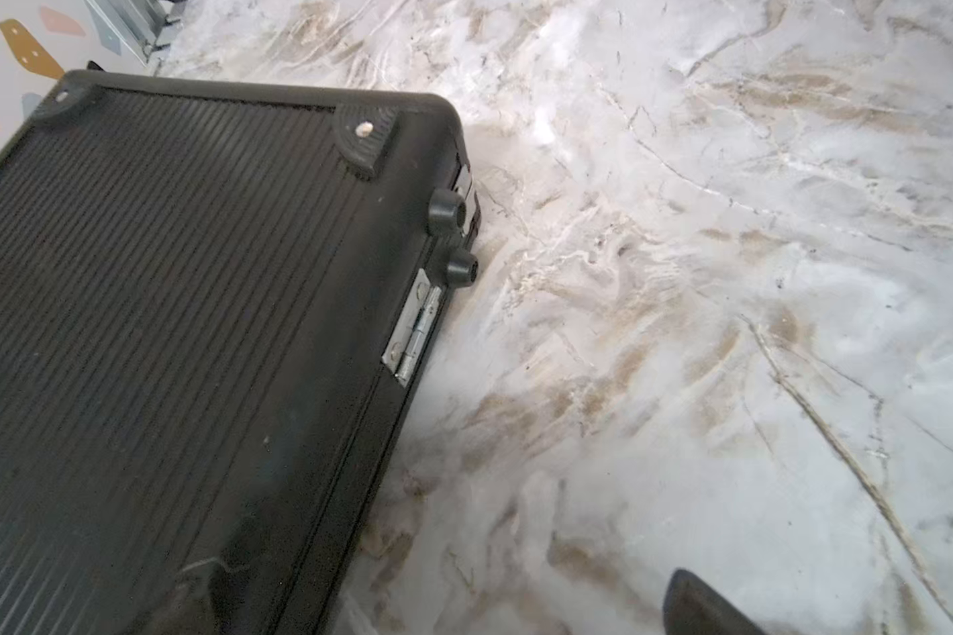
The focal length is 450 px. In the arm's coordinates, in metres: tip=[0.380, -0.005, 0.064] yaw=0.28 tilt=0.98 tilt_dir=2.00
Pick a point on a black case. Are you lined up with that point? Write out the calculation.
Black case: at (105, 410)
Where the gripper would land if lowered straight down: (473, 598)
Offset right in the image ≈ -0.095 m
Offset up in the image ≈ 0.043 m
Image right, in the arm's axes = (cos(yaw), sin(yaw)) = (cos(0.28), sin(0.28)) = (0.961, 0.276)
Image up, in the arm's axes = (-sin(yaw), cos(yaw)) = (-0.276, 0.961)
Move = offset right × image right + offset up × image up = -0.095 × (0.961, 0.276) + 0.043 × (-0.276, 0.961) = (-0.103, 0.015) m
Target = tip + move = (0.380, -0.005) + (-0.103, 0.015) = (0.277, 0.010) m
Length of the move = √((-0.103)² + 0.015²) = 0.104 m
Lined up (within 0.02 m)? 0.104 ≥ 0.02, so no
